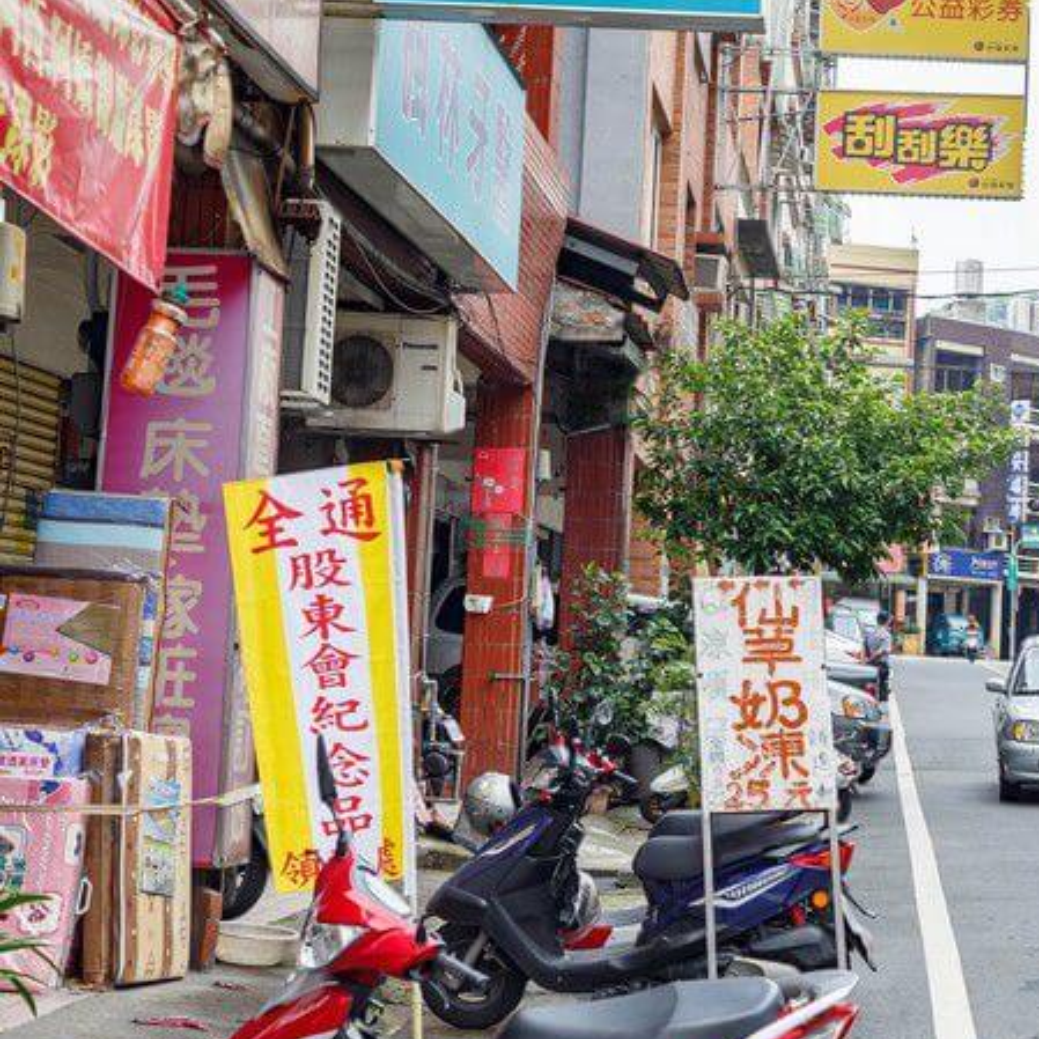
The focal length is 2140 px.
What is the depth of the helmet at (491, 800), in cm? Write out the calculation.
Edge pixels: (488, 771), (488, 837)
Actual size ≈ 31.4 cm
Size in pixels = 837 - 771 = 66 px
Distance = focal length × actual size / size in pixels = 2140 × 31.4 / 66 = 1018.1 cm
